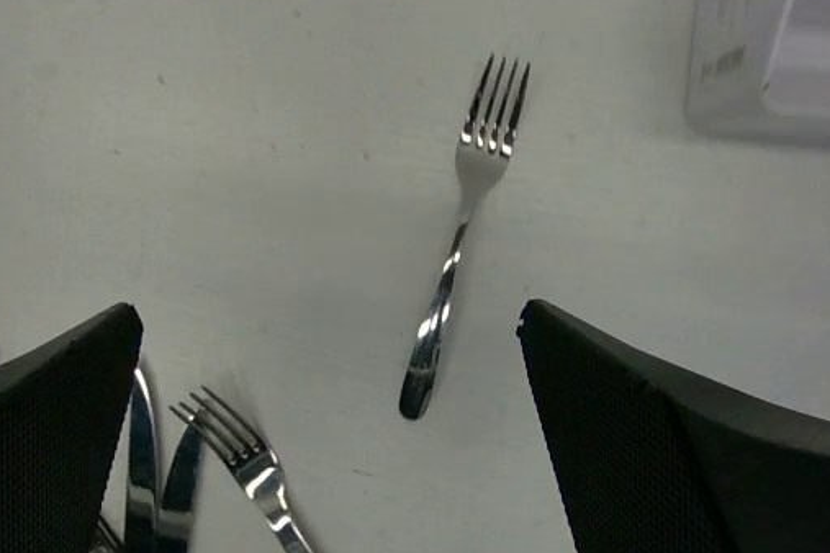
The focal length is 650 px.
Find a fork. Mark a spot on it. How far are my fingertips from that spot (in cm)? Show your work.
Where the fingertips would meet: at (331, 302), depth ≈ 14.9 cm
Fork: at (490, 131), depth ≈ 28.7 cm
Ahead = object depth - fingertip depth = 28.7 - 14.9 = 13.8 cm
Right of the fingertips ≈ 6.9 cm
Down from the fingertips ≈ -5.9 cm
Total distance = √(ahead² + right² + down²) = √(13.8² + 6.9² + (-5.9)²) = 16.5 cm
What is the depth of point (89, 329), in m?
0.123
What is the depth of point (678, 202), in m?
0.274
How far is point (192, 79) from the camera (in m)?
0.309
